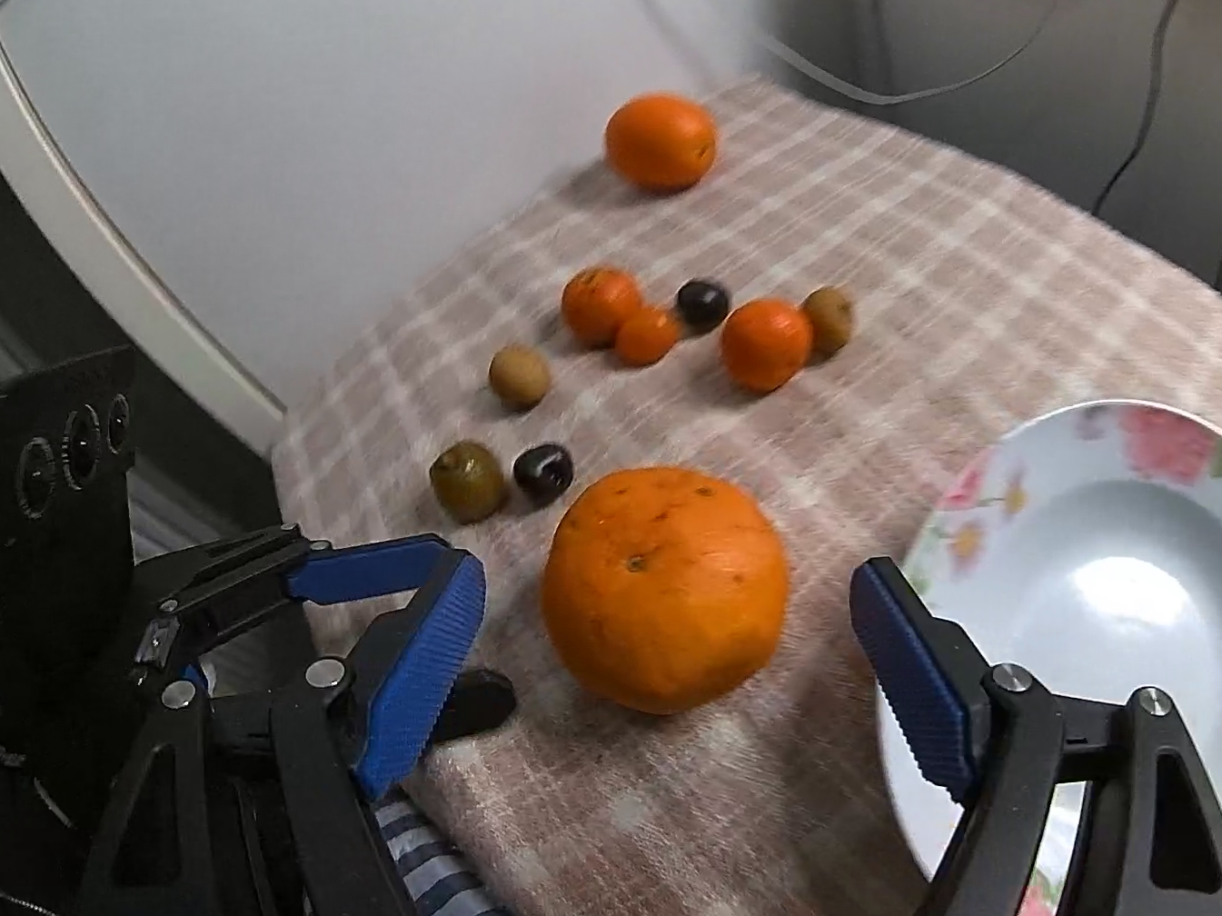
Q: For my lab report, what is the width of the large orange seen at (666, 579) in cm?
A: The large orange seen at (666, 579): about 6.7 centimetres.
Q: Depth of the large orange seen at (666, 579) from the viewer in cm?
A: Approximately 13.7 centimetres.
